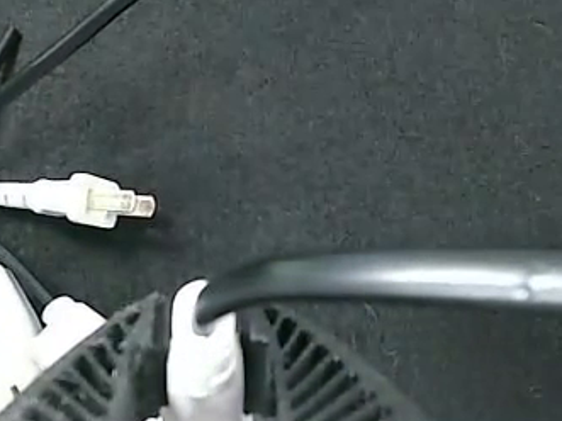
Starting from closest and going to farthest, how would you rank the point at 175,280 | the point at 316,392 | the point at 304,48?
the point at 316,392 → the point at 175,280 → the point at 304,48

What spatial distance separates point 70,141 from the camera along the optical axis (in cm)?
24.7

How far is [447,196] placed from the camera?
22.6cm

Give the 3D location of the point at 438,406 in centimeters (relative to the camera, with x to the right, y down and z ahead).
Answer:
(4.1, 5.1, 20.3)

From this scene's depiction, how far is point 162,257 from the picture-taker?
22.9 centimetres

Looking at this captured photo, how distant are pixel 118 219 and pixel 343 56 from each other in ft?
0.290

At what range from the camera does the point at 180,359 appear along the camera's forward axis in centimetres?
11.5

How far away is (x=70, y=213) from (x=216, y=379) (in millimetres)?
125

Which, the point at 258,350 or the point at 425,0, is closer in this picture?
the point at 258,350

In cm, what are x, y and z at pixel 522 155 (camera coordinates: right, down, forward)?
(7.0, -1.6, 22.8)

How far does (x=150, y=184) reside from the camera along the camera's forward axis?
23.8 centimetres

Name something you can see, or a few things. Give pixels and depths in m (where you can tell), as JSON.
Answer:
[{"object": "thick black cable", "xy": [508, 284]}, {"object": "white plug", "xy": [204, 406], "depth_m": 0.116}, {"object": "loose plug", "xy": [75, 199], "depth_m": 0.221}]

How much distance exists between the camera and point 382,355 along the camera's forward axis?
210 mm

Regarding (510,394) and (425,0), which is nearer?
(510,394)

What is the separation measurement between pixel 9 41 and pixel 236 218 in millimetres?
105

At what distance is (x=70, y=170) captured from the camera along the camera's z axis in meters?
0.243

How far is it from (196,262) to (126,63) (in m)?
0.076

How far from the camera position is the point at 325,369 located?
0.365 ft
